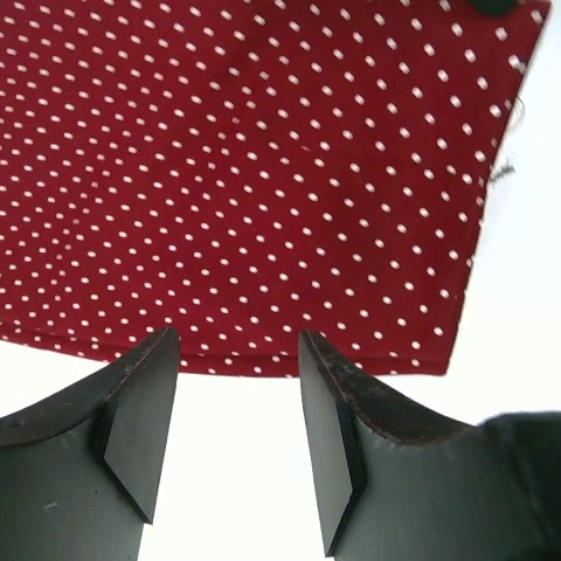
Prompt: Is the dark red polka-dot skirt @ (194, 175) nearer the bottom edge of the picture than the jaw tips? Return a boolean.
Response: false

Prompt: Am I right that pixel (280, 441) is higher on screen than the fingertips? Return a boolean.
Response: false

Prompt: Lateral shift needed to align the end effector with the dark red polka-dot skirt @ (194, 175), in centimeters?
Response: left: 3 centimeters

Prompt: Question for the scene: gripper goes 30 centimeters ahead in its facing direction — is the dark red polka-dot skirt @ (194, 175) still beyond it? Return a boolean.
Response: false

